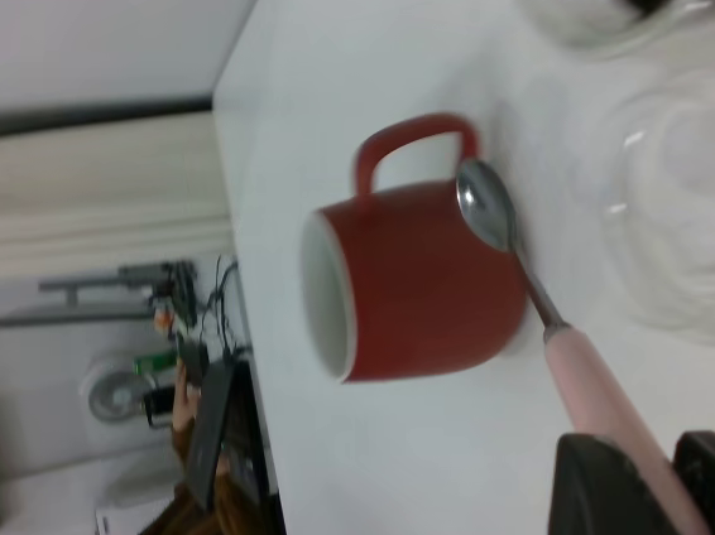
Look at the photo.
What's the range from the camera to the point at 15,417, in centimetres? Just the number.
282
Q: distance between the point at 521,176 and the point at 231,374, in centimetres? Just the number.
107
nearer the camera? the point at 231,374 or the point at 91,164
point at 91,164
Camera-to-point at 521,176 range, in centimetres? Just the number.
34
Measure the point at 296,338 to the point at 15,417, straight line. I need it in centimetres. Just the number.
244
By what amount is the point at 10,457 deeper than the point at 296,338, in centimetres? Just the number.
206
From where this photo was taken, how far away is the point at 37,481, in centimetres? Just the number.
283
